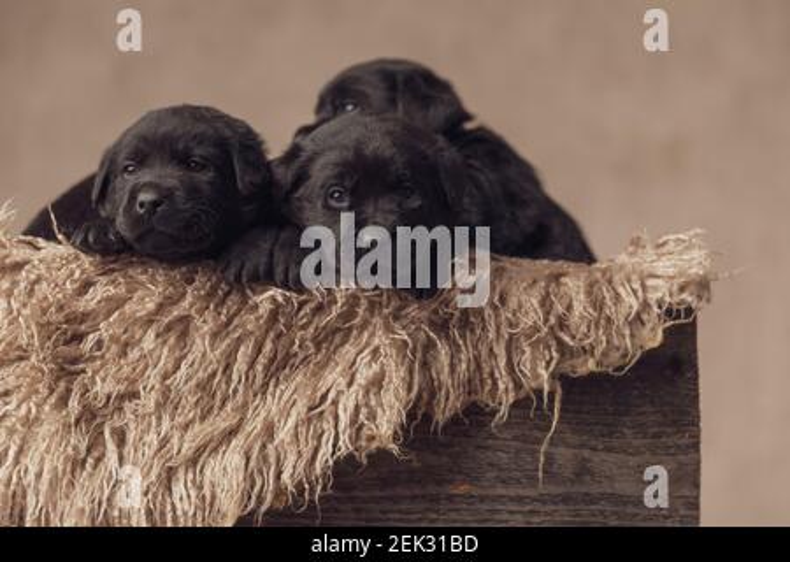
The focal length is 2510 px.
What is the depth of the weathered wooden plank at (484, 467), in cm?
134.5
